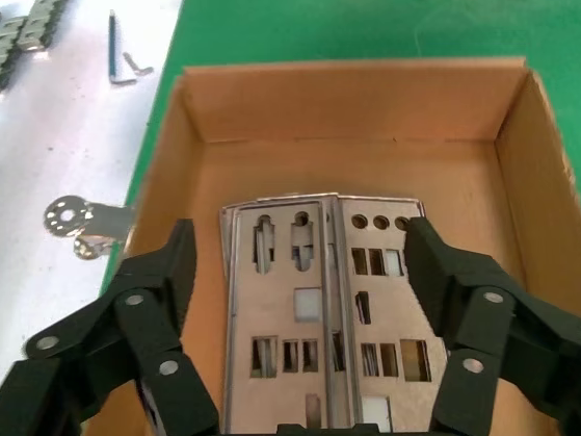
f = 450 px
nearer to lens (pixel (370, 128) / pixel (391, 373)): Pixel (391, 373).
depth of the cardboard box near (546, 168): 20.6 cm.
range to pixel (69, 79): 48.6 cm.
lens-to-pixel (354, 168) distance: 25.8 cm.
direct distance pixel (546, 317)–the cardboard box near (546, 168): 12.0 cm.
nearer to lens (pixel (546, 317) / pixel (379, 308)): Pixel (546, 317).
camera depth of pixel (472, 55): 29.8 cm.
direct distance pixel (354, 168)–pixel (370, 128): 2.5 cm.
